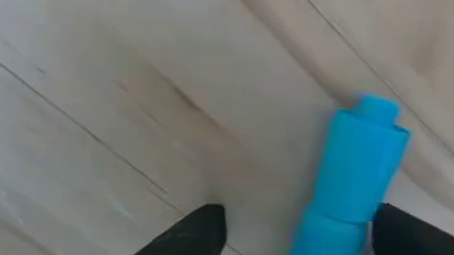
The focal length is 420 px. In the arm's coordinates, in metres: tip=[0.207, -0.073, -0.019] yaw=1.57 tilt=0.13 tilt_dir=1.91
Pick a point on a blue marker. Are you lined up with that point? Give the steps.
Blue marker: at (336, 233)
Where the gripper would land: (294, 216)
Offset right in the picture ≈ 0.008 m
Offset up in the picture ≈ 0.001 m
Picture right, in the arm's axes = (cos(yaw), sin(yaw)) = (cos(1.57), sin(1.57)) = (0.001, 1.000)
Picture up, in the arm's axes = (-sin(yaw), cos(yaw)) = (-1.000, 0.001)
Move = offset right × picture right + offset up × picture up = 0.008 × (0.001, 1.000) + 0.001 × (-1.000, 0.001) = (-0.001, 0.008) m
Target = tip + move = (0.207, -0.073) + (-0.001, 0.008) = (0.206, -0.065) m
Length of the move = √((-0.001)² + 0.008²) = 0.008 m
Lined up (within 0.02 m)? 0.008 < 0.02, so yes
